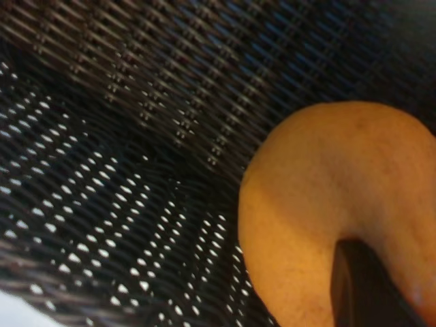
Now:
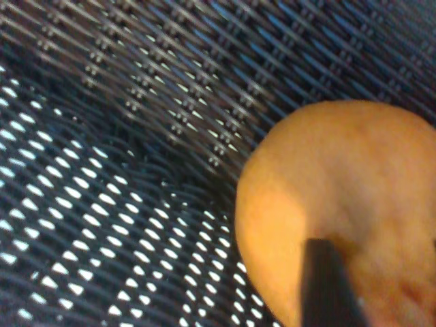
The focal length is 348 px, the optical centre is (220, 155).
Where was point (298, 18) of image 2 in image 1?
[276, 45]
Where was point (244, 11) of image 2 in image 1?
[234, 40]
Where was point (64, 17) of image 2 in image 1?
[92, 47]
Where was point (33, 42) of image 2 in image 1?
[67, 67]
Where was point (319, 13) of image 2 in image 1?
[293, 40]
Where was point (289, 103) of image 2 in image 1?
[272, 112]
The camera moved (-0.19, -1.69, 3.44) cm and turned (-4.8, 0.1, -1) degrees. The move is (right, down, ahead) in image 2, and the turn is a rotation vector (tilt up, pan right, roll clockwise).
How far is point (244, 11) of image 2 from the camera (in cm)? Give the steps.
Same point in image 1: (234, 40)
Lens distortion: small
With the camera's turn undone = (234, 40) rotated by (4.8, -0.1, 1) degrees = (236, 7)
Disparity in x = 236 - 244 = -8 px, too small to triangulate
Estimated depth: about 15.4 cm
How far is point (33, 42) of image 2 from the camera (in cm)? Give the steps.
Same point in image 1: (67, 67)
Lens distortion: small
With the camera's turn undone = (67, 67) rotated by (4.8, -0.1, 1) degrees = (64, 32)
Disparity in x = 64 - 33 = 31 px
Pixels from centre = 64 - 220 = -156 px
Depth = (focal length * move right - pixels from centre * move ahead) / disparity = (348 * (-0.19) - (-156) * 3.44) / 31 = (-66.12 - (-536.64)) / 31 = 470.52 / 31 = 15.2 cm
